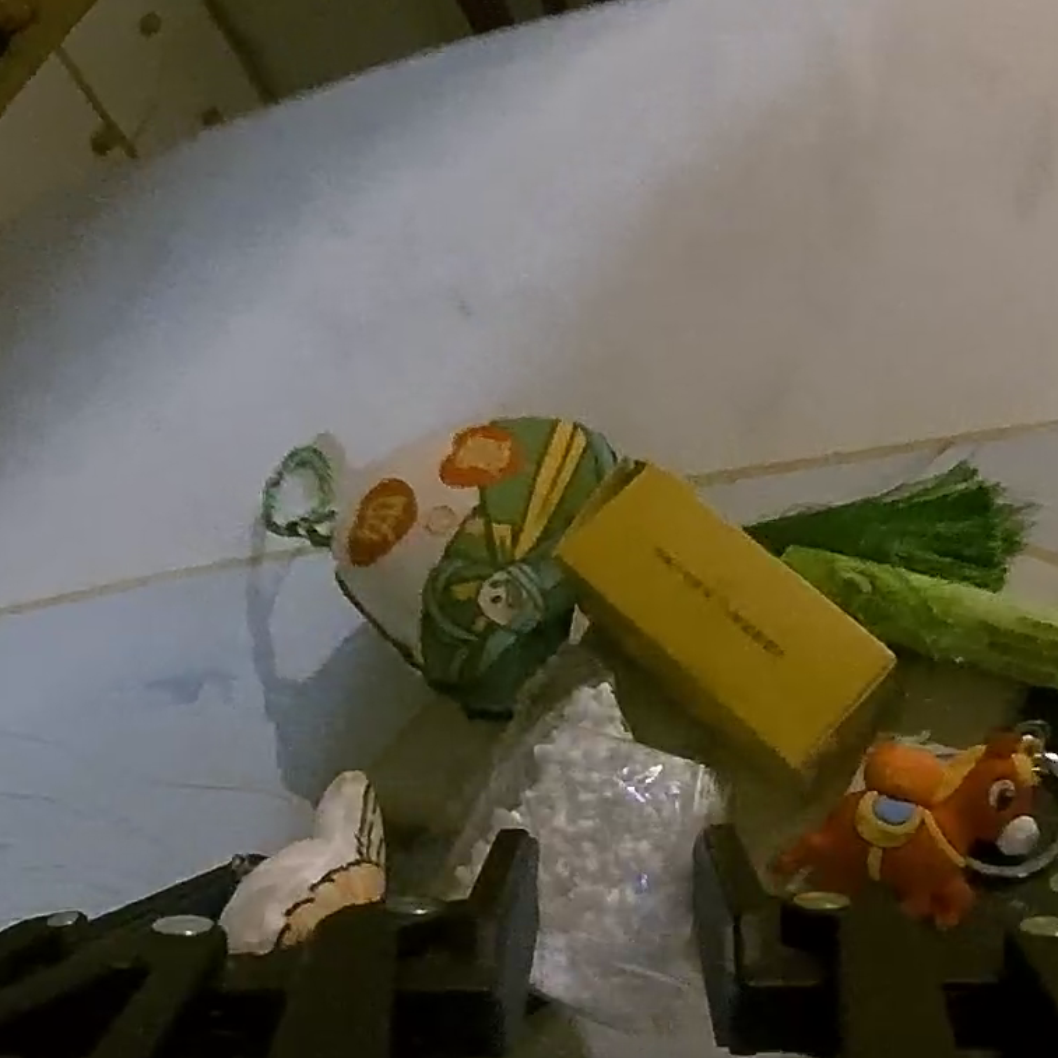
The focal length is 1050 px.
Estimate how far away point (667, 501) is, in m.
0.21
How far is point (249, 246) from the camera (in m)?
0.41
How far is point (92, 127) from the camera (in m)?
0.78
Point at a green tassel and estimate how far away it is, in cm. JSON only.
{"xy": [953, 527], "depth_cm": 23.1}
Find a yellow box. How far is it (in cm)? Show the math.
Pixel: (728, 628)
Endpoints: (664, 682), (770, 554)
Span in pixels = sqrt((770 - 664)^2 + (682 - 554)^2) = 166 px
Actual span ≈ 3.3 cm
Depth = focal length * actual span / span in pixels = 1050 * 3.3 / 166 = 20.9 cm
